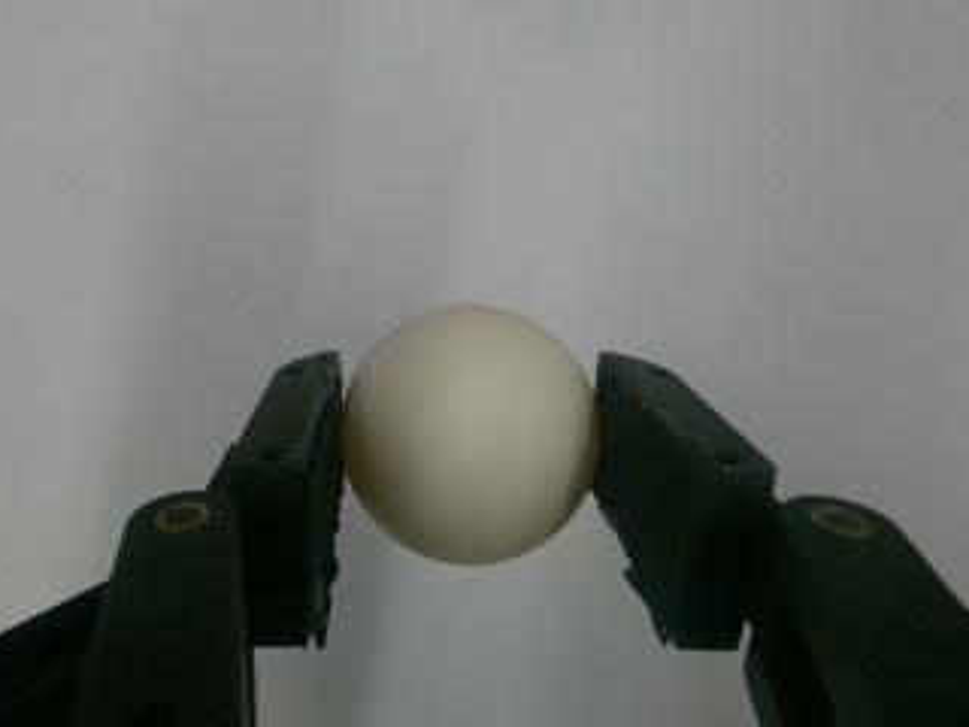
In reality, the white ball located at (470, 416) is 3.3 cm wide.
